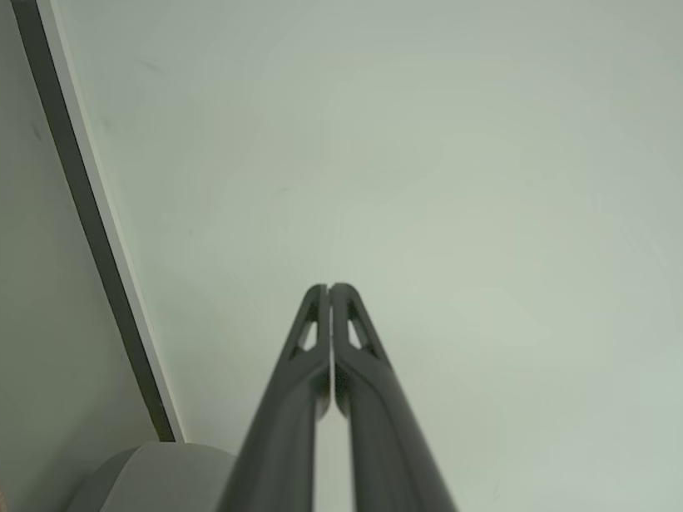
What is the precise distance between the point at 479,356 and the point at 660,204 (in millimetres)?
412

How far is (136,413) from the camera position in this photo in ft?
2.904

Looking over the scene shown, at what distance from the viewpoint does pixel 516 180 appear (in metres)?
0.678

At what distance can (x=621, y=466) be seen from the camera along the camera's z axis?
0.979 metres

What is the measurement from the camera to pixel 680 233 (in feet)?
2.311

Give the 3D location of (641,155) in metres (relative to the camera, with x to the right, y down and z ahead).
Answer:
(0.474, -0.158, 0.651)

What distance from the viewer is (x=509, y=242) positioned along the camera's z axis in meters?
0.727

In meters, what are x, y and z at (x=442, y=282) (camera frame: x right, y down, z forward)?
(0.189, 0.049, 0.766)

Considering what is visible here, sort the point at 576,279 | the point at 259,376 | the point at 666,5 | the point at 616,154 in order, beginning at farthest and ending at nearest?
the point at 259,376
the point at 576,279
the point at 616,154
the point at 666,5

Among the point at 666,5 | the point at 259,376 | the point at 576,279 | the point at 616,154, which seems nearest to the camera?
the point at 666,5

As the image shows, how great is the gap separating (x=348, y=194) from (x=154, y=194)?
341 millimetres

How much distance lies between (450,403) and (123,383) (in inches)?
28.22

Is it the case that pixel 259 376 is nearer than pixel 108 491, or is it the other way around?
pixel 108 491

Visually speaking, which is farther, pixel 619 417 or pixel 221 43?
pixel 619 417

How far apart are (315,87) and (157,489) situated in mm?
684

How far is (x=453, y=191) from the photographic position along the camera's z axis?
0.688 meters

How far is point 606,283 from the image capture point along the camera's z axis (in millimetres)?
756

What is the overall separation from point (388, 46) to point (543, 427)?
2.837 ft

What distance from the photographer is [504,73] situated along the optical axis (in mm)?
606

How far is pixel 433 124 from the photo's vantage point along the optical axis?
2.103 feet

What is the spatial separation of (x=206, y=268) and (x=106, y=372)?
30.4cm

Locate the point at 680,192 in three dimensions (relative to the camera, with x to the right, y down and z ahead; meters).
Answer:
(0.554, -0.104, 0.673)

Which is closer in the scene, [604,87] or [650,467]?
[604,87]
